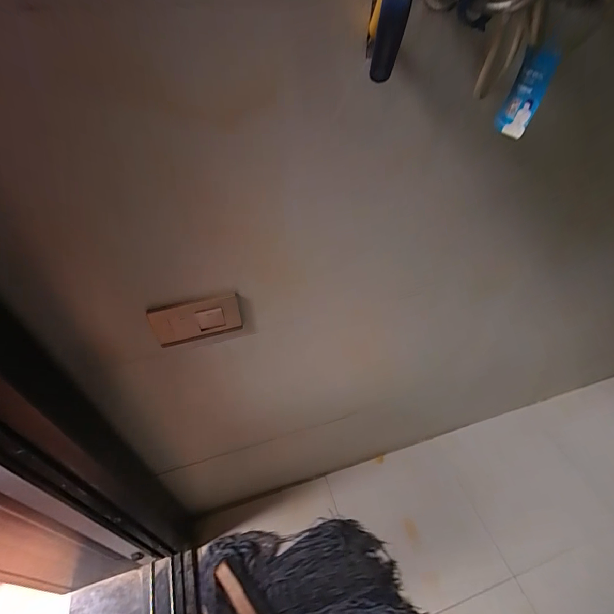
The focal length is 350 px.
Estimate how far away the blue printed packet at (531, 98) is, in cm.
31.4
